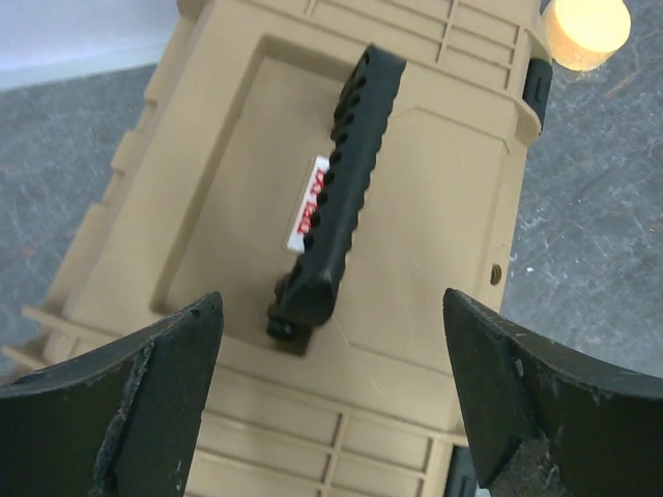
How far is the handle @ 307,290 from where the fingertips are (centimeters)? Number only.

1.8

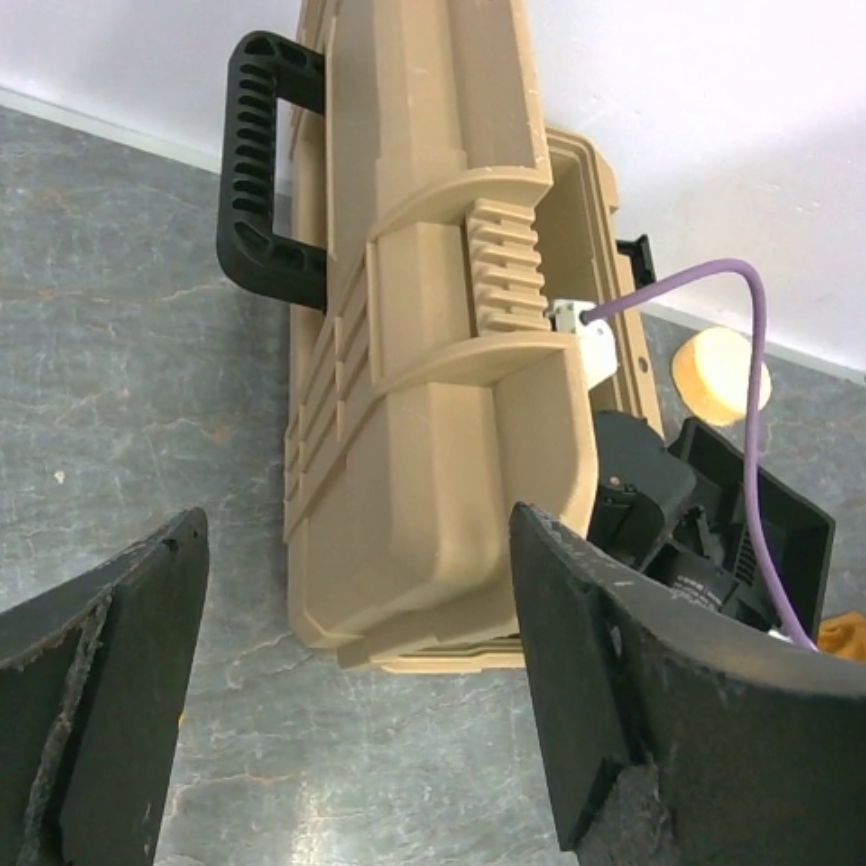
How far is the black top handle from where the fingertips are (centimeters)? Number only.

27.8

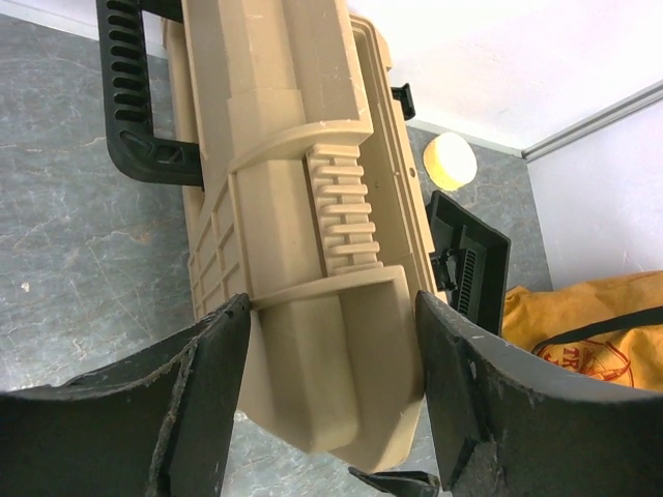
How far is the black top handle from where the fingertips are (centimeters)? Number only.

14.0

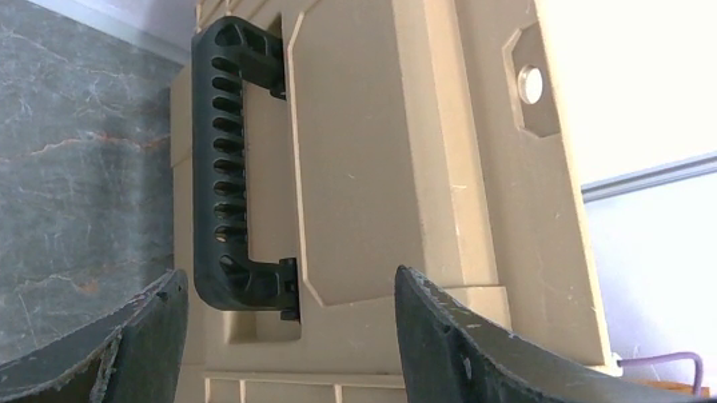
How far is the black top handle @ 234,51 from where the fingertips are (centimeters)? Number only.

13.9

